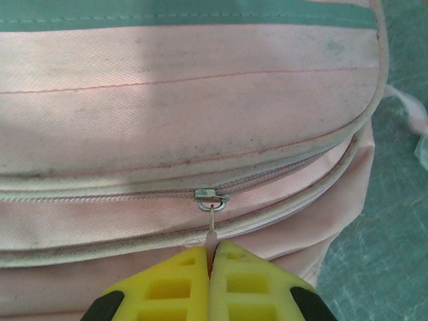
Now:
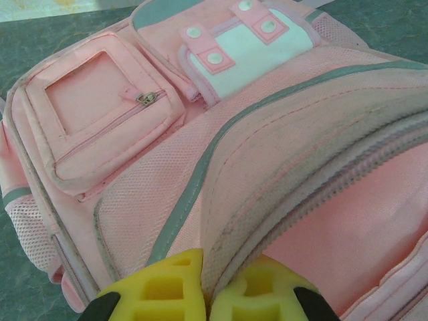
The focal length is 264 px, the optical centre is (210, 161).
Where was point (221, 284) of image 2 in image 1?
on the gripper
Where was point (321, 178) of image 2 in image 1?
moved
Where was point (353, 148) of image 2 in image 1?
moved
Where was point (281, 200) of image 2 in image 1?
moved
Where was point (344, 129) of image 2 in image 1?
moved
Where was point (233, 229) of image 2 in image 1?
moved
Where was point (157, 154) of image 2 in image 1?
out of view
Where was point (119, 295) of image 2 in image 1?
on the gripper
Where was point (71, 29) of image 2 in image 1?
out of view
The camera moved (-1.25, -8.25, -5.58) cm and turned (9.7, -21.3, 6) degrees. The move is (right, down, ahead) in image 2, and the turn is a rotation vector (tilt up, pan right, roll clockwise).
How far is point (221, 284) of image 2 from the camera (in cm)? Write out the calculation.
In image 1: it moves with the camera, so can't triangulate
Depth ≈ 6.4 cm
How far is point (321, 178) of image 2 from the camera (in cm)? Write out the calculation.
In image 1: it moved, so can't triangulate
Depth ≈ 6.3 cm
